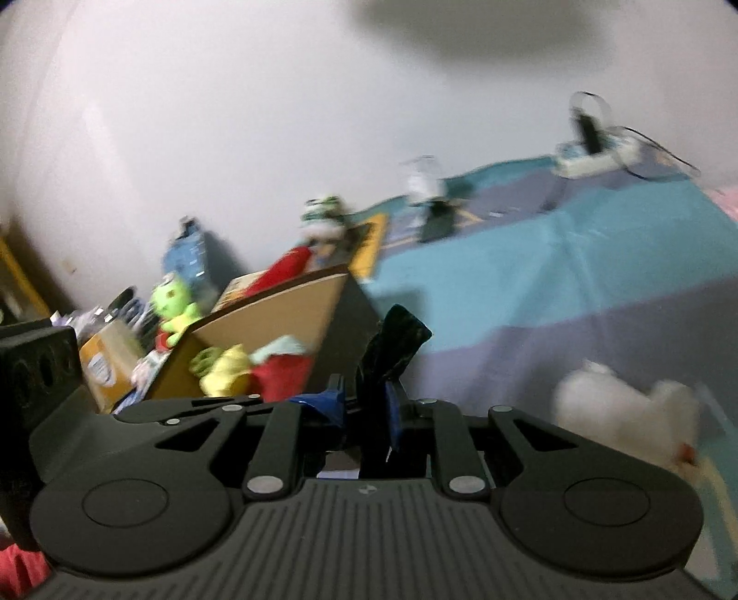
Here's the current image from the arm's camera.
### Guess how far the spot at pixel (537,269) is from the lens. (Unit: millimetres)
~380 mm

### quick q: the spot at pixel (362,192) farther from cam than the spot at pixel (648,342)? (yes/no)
yes

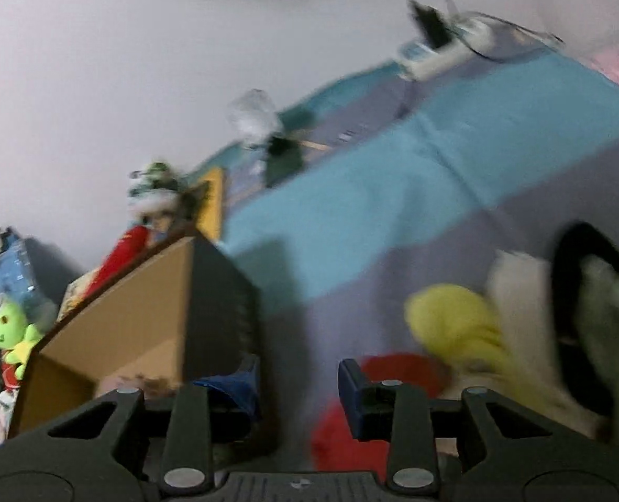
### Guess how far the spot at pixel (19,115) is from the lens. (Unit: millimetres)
~581 mm

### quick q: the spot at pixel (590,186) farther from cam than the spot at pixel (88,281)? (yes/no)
no

